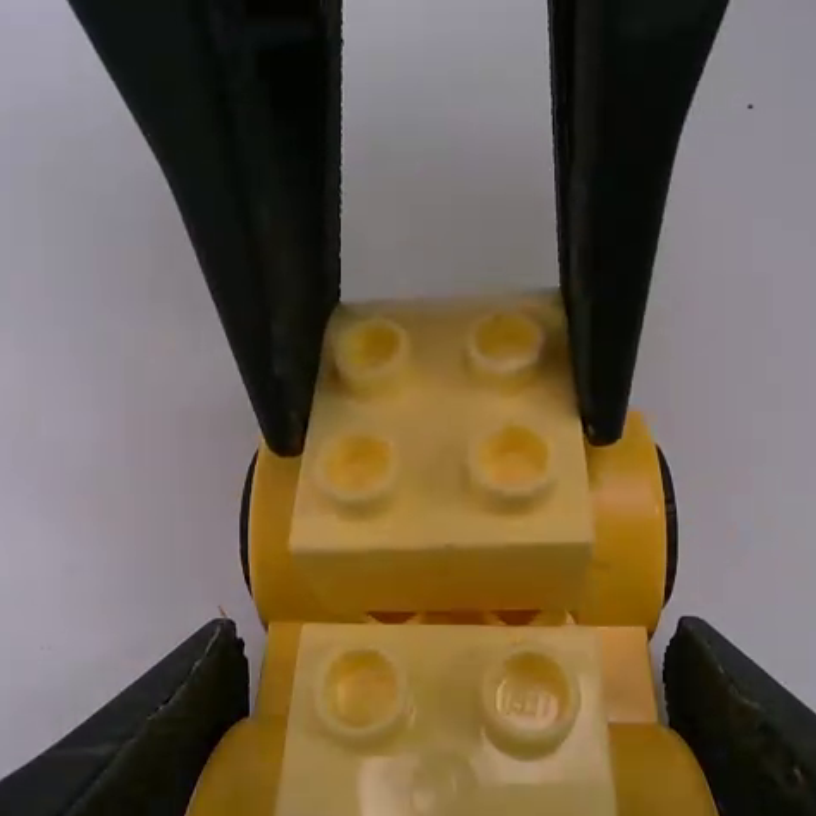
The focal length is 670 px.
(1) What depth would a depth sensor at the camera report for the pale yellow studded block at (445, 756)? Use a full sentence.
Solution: The depth of the pale yellow studded block at (445, 756) is 62 millimetres.
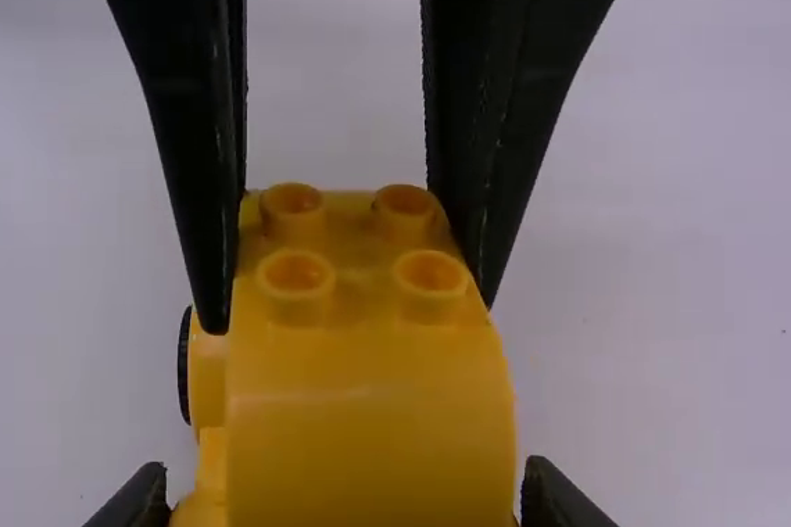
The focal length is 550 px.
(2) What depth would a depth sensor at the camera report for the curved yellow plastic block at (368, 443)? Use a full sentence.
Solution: The depth of the curved yellow plastic block at (368, 443) is 57 millimetres.
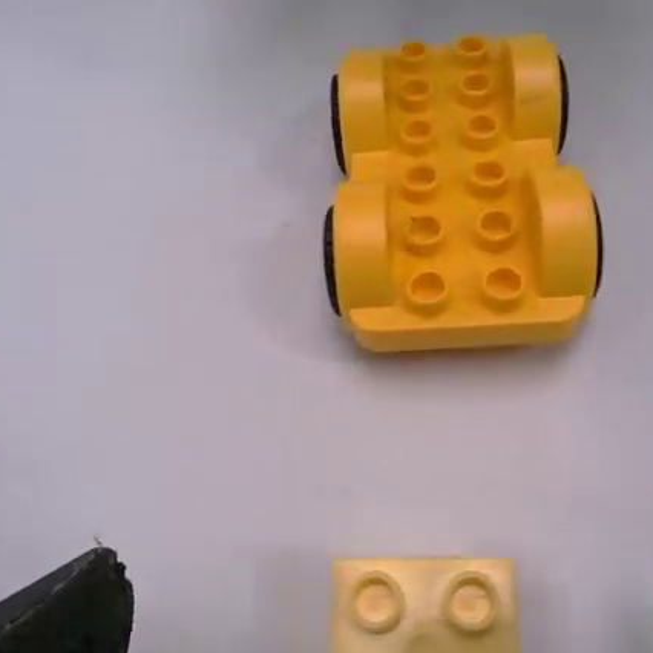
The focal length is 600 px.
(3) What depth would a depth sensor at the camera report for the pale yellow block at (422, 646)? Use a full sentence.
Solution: The depth of the pale yellow block at (422, 646) is 97 millimetres.
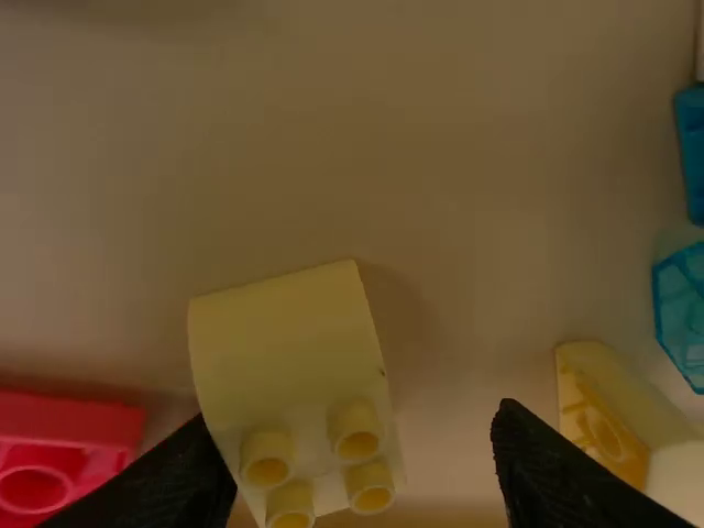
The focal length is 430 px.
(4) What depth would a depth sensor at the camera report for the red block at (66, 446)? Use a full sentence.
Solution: The depth of the red block at (66, 446) is 77 millimetres.
